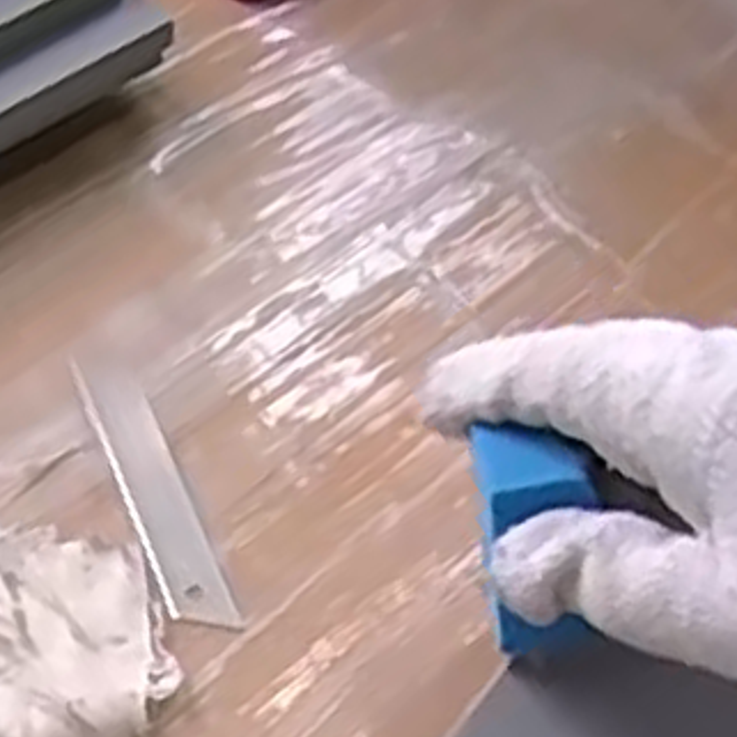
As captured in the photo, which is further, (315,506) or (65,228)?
(65,228)

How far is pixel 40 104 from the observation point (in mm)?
533

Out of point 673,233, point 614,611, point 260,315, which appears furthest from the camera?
point 673,233

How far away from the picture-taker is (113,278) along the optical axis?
483 millimetres

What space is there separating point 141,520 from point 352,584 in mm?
63

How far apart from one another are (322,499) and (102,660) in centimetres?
8.5

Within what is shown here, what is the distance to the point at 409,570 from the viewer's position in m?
0.42

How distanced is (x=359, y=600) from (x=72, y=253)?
158mm

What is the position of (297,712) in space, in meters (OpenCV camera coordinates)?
(-0.019, 0.091, 0.393)

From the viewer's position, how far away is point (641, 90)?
0.59 meters

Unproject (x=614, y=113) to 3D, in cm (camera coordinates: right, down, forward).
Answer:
(9.1, -9.6, 58.2)

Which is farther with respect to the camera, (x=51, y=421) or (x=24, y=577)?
(x=51, y=421)

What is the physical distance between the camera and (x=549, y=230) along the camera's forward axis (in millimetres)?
522

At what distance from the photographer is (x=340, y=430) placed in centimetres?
45.3

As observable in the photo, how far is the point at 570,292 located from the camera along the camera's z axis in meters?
0.51

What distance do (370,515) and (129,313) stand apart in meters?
0.10

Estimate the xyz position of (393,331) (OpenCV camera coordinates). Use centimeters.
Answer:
(0.8, -1.2, 48.7)

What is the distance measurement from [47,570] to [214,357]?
0.305ft

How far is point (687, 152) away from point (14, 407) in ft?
0.88

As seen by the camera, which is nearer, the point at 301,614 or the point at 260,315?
the point at 301,614

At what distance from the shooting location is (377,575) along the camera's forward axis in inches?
16.59

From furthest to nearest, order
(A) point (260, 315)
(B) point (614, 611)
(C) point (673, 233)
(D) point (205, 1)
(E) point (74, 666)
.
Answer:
(D) point (205, 1), (C) point (673, 233), (A) point (260, 315), (E) point (74, 666), (B) point (614, 611)

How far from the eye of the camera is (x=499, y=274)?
50.8cm
